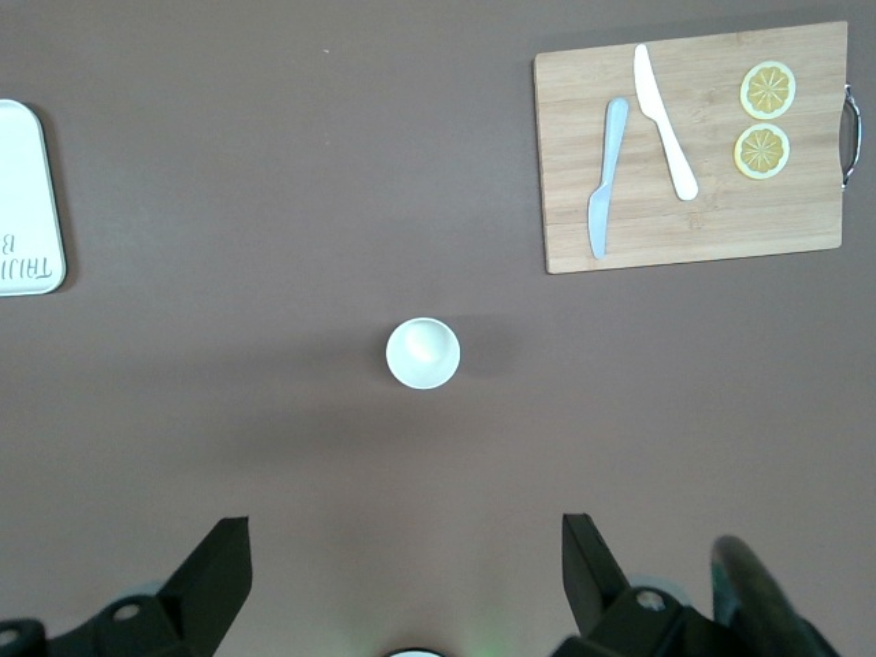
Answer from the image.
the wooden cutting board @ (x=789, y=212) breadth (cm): 33
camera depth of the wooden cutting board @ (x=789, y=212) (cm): 59
